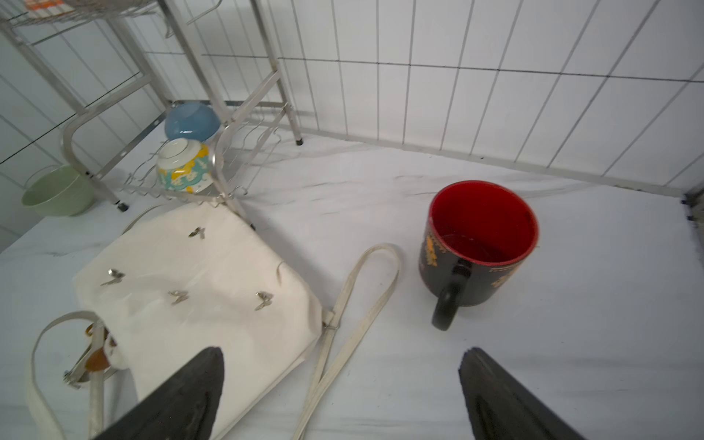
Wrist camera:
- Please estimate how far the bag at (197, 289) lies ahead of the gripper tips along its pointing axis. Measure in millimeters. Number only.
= 200
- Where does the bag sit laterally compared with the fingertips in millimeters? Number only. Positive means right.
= -202
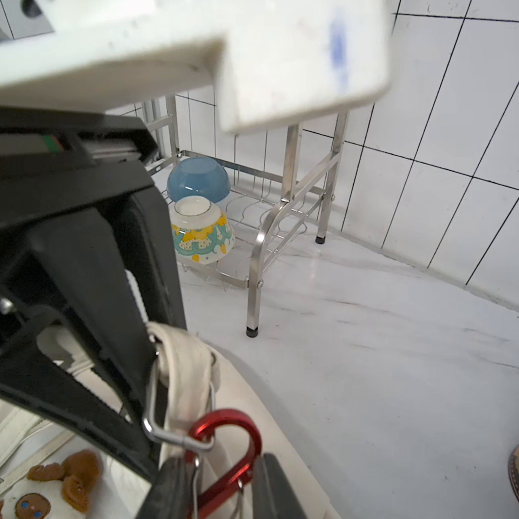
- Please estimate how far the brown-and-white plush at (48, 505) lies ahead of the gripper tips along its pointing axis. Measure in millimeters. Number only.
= 107
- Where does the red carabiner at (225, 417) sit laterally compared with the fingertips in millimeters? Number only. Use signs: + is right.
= +1
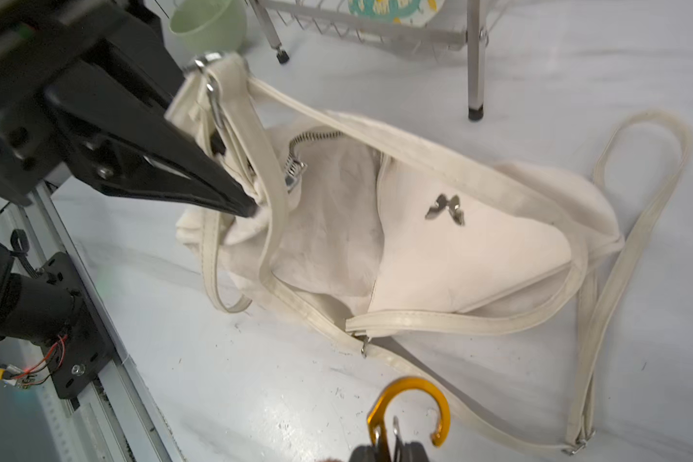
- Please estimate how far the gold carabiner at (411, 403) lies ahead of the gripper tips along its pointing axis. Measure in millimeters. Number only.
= 135
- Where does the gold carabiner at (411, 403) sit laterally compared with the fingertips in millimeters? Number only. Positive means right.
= +18
